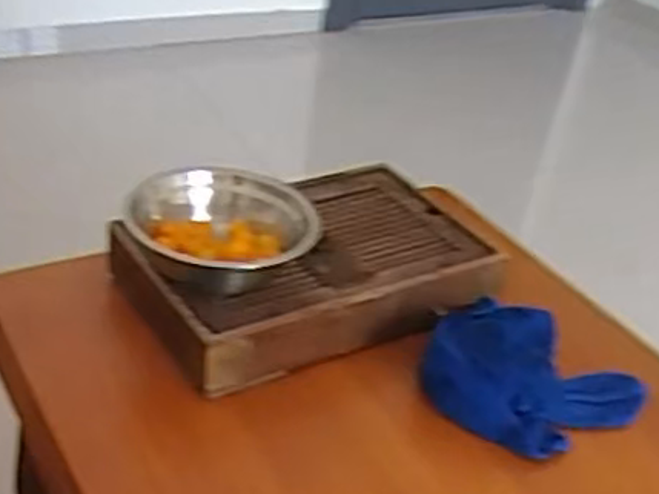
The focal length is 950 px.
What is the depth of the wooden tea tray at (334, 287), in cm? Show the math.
Edges: (141, 318), (484, 241)
Real span: about 34.3 cm
Span in pixels = sqrt((484 - 141)^2 + (318 - 241)^2) = 352 px
Depth = focal length * real span / span in pixels = 950 * 34.3 / 352 = 92.6 cm
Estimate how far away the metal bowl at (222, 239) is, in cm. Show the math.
Edges: (128, 195), (316, 245)
Real span: about 17.8 cm
Span in pixels = sqrt((316 - 128)^2 + (245 - 195)^2) = 195 px
Depth = focal length * real span / span in pixels = 950 * 17.8 / 195 = 86.7 cm
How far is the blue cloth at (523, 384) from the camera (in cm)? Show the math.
Edges: (450, 312), (619, 429)
Real span: about 18.2 cm
Span in pixels = sqrt((619 - 450)^2 + (429 - 312)^2) = 206 px
Depth = focal length * real span / span in pixels = 950 * 18.2 / 206 = 83.9 cm
